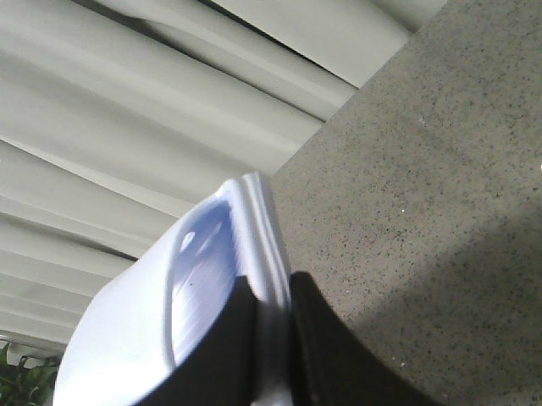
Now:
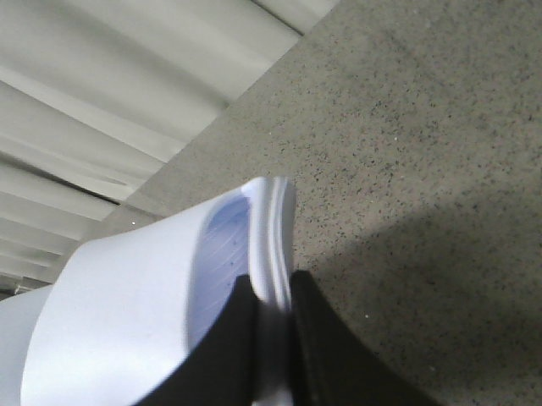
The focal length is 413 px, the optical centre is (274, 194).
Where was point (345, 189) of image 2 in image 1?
[367, 252]
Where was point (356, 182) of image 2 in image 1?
[376, 247]
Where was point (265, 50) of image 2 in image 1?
[294, 136]
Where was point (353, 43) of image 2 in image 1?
[365, 130]
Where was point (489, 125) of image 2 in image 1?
[470, 200]
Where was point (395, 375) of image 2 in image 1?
on the gripper
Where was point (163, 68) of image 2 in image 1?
[210, 157]
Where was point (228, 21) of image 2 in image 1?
[262, 118]
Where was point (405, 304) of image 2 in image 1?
[420, 345]
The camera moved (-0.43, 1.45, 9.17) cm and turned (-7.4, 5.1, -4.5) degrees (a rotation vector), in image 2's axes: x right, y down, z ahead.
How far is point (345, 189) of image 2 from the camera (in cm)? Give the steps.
In image 1: (367, 252)
Lens distortion: small
Without the rotation = (367, 252) rotated by (7.4, -5.1, 4.5) degrees = (326, 203)
Parallax in x = 326 − 345 = -19 px
Pixels from centre = 326 − 274 = 52 px
Depth = (focal length × move right − pixels from centre × move ahead) ÷ parallax = (413 × (-0.43) − 52 × 9.17) ÷ (-19) = (-177.59 − 476.84) ÷ (-19) = -654.43 ÷ (-19) = 34.4 cm
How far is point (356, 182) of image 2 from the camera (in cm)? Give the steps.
In image 1: (376, 247)
Lens distortion: small
Without the rotation = (376, 247) rotated by (7.4, -5.1, 4.5) degrees = (335, 199)
Parallax in x = 335 − 356 = -21 px
Pixels from centre = 335 − 274 = 61 px
Depth = (focal length × move right − pixels from centre × move ahead) ÷ parallax = (413 × (-0.43) − 61 × 9.17) ÷ (-21) = (-177.59 − 559.37) ÷ (-21) = -736.96 ÷ (-21) = 35.1 cm
